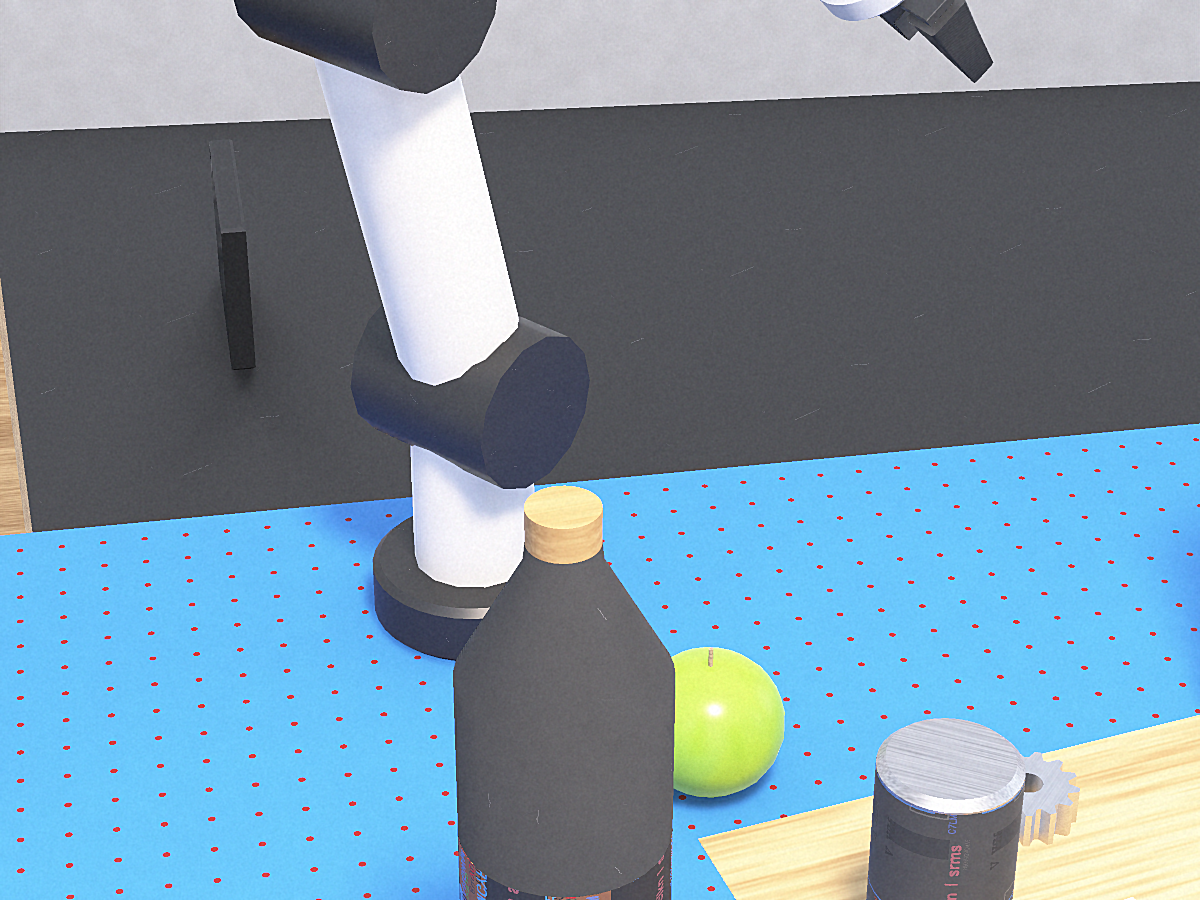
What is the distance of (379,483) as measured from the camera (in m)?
3.331

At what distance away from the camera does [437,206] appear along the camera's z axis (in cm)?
135.1

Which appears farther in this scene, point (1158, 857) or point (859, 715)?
point (859, 715)

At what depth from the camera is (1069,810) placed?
137.2 cm

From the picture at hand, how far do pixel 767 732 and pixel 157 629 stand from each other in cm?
35.9

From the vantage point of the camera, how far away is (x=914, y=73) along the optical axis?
4244 mm

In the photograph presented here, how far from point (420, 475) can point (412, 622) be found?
81mm

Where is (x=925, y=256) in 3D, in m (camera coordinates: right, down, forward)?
(0.444, -0.264, 3.817)

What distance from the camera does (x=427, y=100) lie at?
131.3cm

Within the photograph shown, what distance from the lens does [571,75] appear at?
4.187 meters

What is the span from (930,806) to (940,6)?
59.7 cm

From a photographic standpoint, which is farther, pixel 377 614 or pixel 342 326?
pixel 342 326

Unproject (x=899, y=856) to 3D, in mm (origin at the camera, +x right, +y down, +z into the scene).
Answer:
(132, 179, 1236)

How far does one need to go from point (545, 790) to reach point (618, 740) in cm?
3.5

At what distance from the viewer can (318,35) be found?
127.3 centimetres

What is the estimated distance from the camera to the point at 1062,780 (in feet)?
4.550

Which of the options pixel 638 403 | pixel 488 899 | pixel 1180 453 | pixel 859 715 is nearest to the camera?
pixel 488 899

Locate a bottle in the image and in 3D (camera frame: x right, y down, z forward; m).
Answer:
[564,726], at (-0.014, 0.105, 1.068)
